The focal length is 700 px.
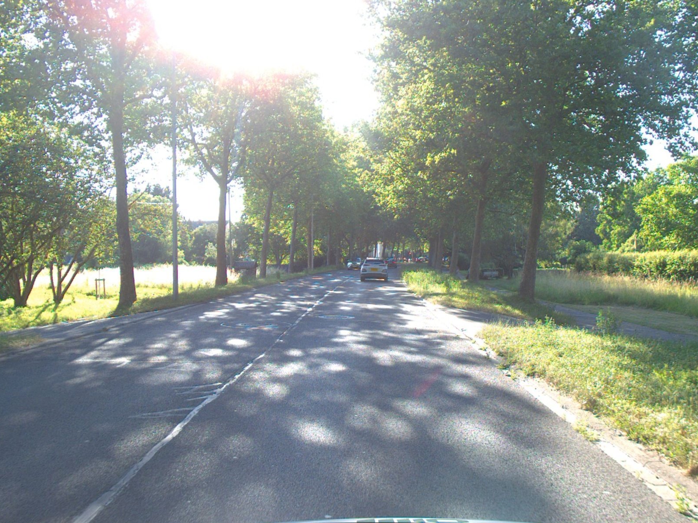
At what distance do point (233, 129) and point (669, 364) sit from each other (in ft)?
93.5

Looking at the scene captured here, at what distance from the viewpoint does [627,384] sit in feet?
24.0

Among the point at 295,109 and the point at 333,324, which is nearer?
the point at 333,324

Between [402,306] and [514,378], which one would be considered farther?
[402,306]

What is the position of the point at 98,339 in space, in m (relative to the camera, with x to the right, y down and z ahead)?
(-4.62, 1.38, 13.21)

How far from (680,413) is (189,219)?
36.8m

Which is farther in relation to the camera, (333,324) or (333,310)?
(333,310)

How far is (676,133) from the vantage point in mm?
23761

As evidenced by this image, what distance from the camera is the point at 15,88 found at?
67.5ft

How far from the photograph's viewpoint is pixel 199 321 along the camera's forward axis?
666 inches

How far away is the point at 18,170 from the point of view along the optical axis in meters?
24.6

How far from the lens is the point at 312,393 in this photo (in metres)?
8.05

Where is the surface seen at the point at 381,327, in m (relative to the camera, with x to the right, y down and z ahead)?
(0.76, 1.43, 16.08)

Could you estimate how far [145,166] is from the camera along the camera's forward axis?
3204 centimetres

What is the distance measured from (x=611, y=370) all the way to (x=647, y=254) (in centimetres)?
4423

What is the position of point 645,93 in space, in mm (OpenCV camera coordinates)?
(10053, -5424, 23479)

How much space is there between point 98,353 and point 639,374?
26.7 feet

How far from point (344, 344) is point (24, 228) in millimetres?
25870

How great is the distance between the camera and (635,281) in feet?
137

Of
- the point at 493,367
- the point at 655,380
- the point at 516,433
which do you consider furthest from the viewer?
the point at 493,367

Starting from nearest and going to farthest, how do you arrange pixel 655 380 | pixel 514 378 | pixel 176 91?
pixel 655 380 < pixel 514 378 < pixel 176 91

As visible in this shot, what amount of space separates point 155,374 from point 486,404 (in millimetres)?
4374

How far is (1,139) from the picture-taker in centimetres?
2578
